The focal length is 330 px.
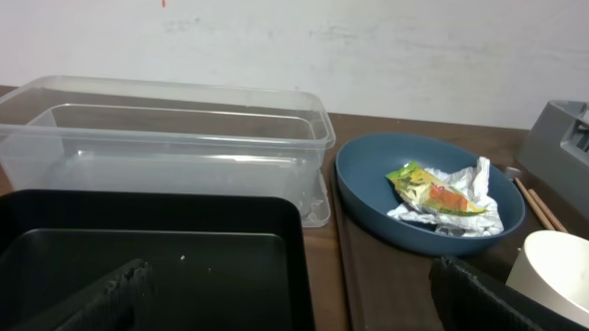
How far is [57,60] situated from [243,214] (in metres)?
0.502

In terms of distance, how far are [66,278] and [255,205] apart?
6.58 inches

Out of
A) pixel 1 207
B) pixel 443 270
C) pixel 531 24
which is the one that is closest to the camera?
pixel 443 270

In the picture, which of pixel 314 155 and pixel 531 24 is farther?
pixel 531 24

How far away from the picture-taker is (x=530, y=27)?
541 mm

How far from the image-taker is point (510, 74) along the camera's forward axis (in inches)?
22.99

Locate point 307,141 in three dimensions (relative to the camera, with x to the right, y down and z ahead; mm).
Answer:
(12, -22, 293)

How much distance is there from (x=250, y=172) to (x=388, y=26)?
386mm

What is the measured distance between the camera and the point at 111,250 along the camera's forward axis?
0.293 metres

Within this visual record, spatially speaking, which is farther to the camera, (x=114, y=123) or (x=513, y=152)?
(x=513, y=152)

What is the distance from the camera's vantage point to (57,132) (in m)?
0.264

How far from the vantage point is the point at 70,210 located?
30.0cm

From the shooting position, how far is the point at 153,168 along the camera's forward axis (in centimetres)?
30.1

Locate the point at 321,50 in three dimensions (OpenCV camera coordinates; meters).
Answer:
(0.047, -0.200, 0.558)

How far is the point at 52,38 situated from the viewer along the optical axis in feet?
1.781

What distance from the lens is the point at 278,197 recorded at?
12.32 inches

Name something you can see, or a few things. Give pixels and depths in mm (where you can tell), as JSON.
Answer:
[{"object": "dark blue plate", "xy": [369, 179], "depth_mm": 417}, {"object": "black tray-bin", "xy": [140, 228], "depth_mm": 316}, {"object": "small white cup", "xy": [563, 269], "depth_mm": 242}, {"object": "clear tub", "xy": [159, 139]}]

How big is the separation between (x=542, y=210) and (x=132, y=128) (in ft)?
1.720
